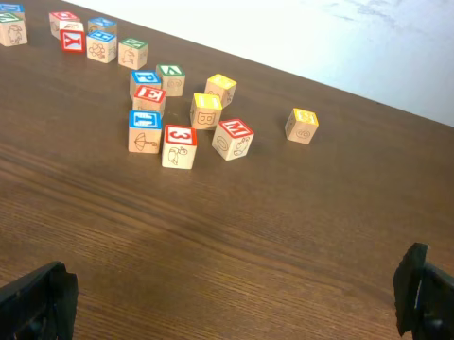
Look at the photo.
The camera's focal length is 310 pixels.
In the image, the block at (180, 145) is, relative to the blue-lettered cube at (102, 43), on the right.
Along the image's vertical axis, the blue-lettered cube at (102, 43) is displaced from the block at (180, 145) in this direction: up.
